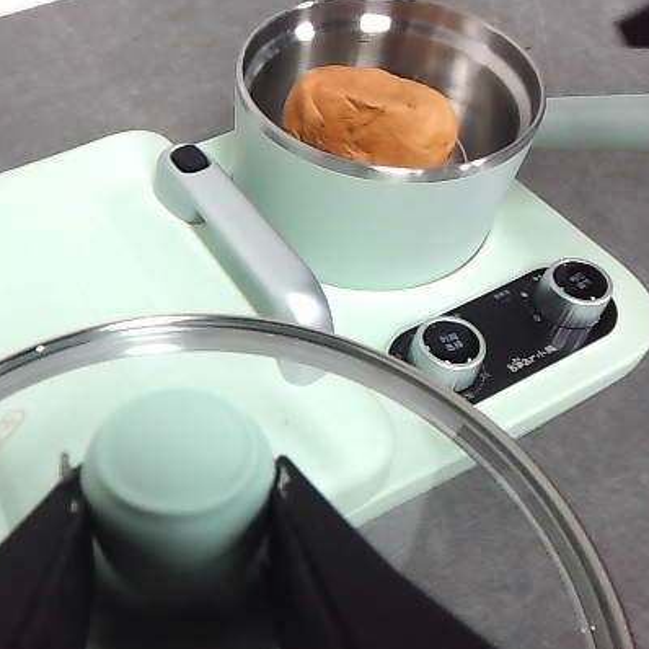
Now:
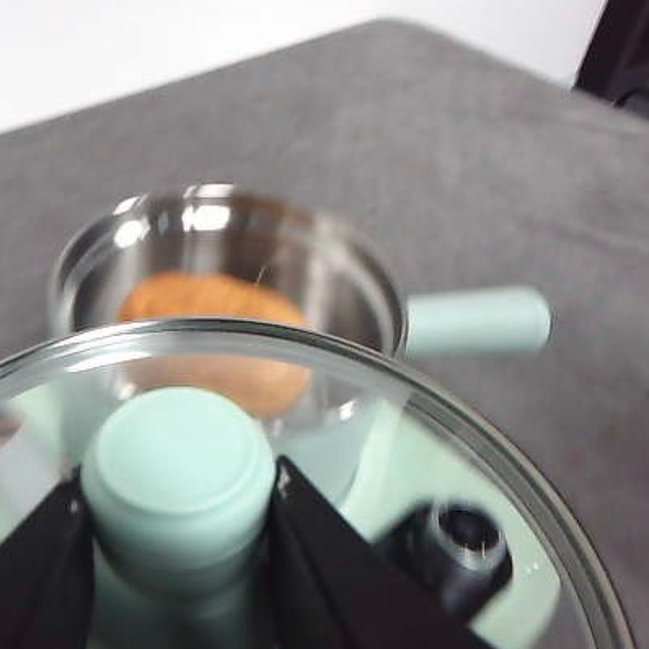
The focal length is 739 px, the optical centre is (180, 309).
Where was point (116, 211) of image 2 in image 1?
[291, 9]
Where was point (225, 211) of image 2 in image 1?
[386, 19]
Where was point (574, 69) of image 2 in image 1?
out of view
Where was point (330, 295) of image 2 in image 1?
[474, 93]
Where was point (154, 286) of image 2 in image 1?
[319, 72]
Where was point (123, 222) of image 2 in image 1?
[296, 20]
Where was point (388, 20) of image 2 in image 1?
out of view
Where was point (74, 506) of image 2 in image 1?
on the gripper
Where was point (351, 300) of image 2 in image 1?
[493, 95]
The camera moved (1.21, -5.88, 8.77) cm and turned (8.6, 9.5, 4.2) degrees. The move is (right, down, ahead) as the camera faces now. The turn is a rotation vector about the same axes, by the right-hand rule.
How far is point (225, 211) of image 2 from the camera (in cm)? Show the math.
Same point in image 1: (386, 19)
Lens distortion: small
Without the rotation = (386, 19) rotated by (-8.6, -9.5, -4.2) degrees = (236, 138)
Parallax in y = 138 - 211 = -73 px
Pixels from centre = 138 - 309 = -171 px
Depth = (focal length * move down - pixels from centre * move ahead) / parallax = (739 * (-5.88) - (-171) * 8.77) / (-73) = (-4345.32 - (-1499.67)) / (-73) = -2845.65 / (-73) = 39.0 cm
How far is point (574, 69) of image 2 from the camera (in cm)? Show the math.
Same point in image 1: out of view, so can't triangulate
Depth ≈ 138.3 cm
